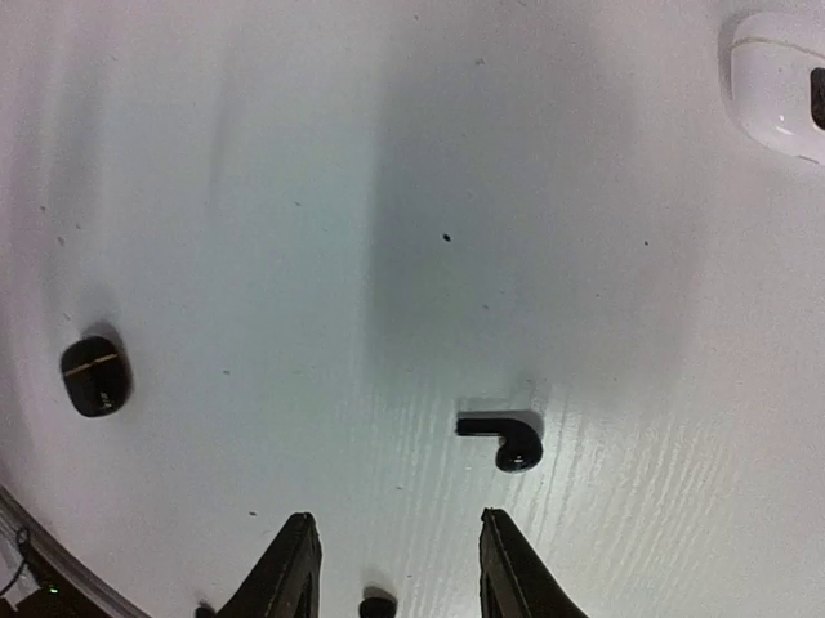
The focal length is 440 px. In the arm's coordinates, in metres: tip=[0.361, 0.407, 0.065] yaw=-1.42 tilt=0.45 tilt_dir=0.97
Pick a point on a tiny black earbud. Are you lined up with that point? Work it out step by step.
Tiny black earbud: pixel (520, 453)
Going straight down, the gripper lands at: (461, 427)
Error right in the image ≈ 0.022 m
Error up in the image ≈ -0.008 m
Image right, in the arm's axes = (cos(yaw), sin(yaw)) = (cos(-1.42), sin(-1.42)) = (0.150, -0.989)
Image up, in the arm's axes = (-sin(yaw), cos(yaw)) = (0.989, 0.150)
Move = error right × image right + error up × image up = 0.022 × (0.150, -0.989) + (-0.008) × (0.989, 0.150) = (-0.005, -0.023) m
New position = tip + move = (0.361, 0.407) + (-0.005, -0.023) = (0.356, 0.384) m
Length of the move = √((-0.005)² + (-0.023)²) = 0.024 m
Lined up (within 0.02 m)? 0.024 ≥ 0.02, so no
